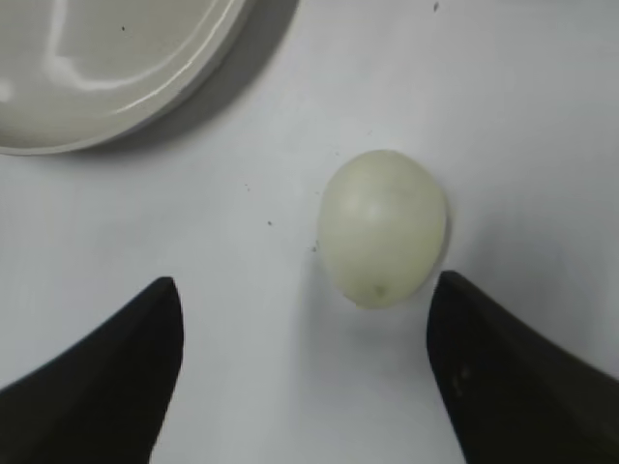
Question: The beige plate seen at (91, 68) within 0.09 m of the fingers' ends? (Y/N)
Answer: N

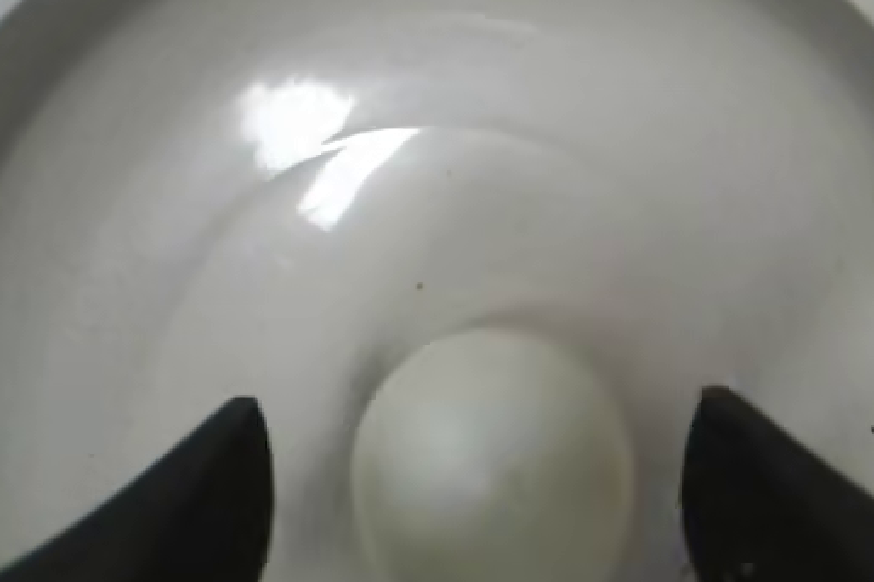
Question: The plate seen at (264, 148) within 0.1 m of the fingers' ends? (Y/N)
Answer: Y

